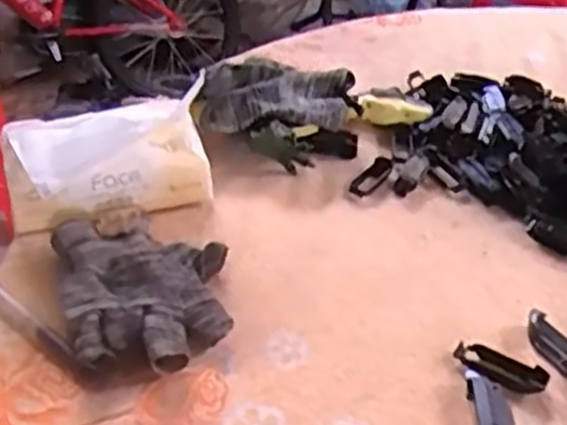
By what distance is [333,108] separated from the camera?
1.985ft

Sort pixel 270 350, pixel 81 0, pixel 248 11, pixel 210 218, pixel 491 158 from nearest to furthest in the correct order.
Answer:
pixel 270 350 < pixel 210 218 < pixel 491 158 < pixel 81 0 < pixel 248 11

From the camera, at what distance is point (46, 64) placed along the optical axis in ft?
6.709

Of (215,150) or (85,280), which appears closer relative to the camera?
(85,280)

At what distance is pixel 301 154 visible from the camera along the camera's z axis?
612mm

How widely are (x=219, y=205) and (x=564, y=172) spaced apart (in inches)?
10.31

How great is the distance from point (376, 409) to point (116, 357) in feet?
0.489

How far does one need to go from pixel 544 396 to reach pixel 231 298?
0.656 feet

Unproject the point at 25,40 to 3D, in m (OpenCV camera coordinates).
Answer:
(-0.649, -0.437, 1.931)

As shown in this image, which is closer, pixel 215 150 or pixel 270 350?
pixel 270 350

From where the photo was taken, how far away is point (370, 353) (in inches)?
18.16

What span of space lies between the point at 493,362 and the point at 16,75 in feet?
6.126

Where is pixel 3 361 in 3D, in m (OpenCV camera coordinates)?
(-0.159, 0.084, 0.443)

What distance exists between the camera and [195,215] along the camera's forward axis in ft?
1.847

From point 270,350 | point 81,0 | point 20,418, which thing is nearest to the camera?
point 20,418

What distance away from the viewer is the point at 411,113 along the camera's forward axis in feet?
2.225

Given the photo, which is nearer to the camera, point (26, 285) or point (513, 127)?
point (26, 285)

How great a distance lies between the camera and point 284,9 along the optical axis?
8.869 feet

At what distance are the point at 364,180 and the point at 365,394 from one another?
0.213 metres

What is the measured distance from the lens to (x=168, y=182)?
543 millimetres

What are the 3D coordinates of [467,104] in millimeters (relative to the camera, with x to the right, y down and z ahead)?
(166, -97, 669)

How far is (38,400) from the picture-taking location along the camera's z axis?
0.422m

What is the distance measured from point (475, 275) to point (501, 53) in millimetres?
399
